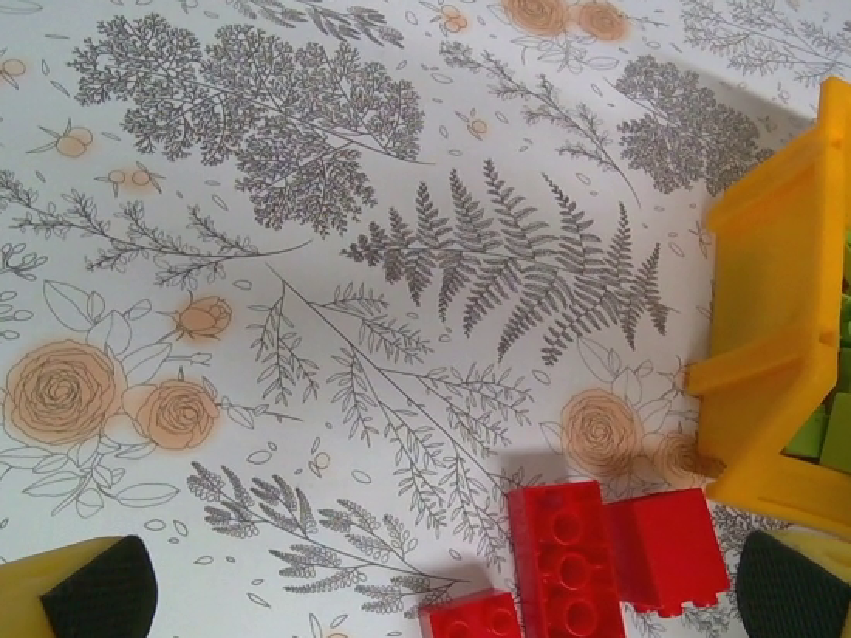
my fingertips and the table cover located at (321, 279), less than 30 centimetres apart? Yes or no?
yes
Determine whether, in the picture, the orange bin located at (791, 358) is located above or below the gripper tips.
above
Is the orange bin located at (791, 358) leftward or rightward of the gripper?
right
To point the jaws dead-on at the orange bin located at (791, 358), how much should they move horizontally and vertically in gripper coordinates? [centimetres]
13.0 to the right; 3.0 down
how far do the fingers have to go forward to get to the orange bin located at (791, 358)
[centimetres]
12.7
